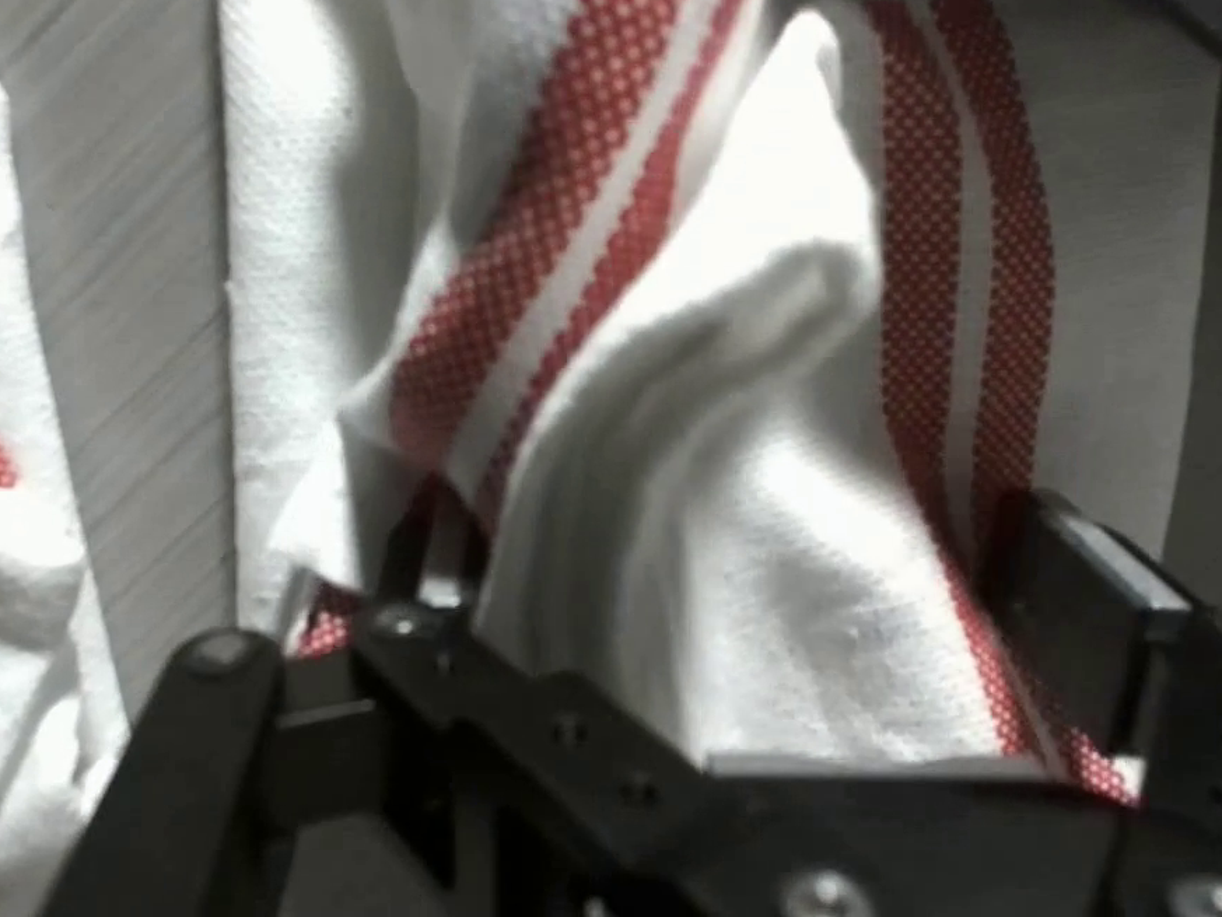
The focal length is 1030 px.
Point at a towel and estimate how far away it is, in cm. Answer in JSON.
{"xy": [721, 184], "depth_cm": 12.9}
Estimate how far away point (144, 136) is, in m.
0.170
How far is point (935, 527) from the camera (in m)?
0.159
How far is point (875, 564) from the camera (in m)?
0.144
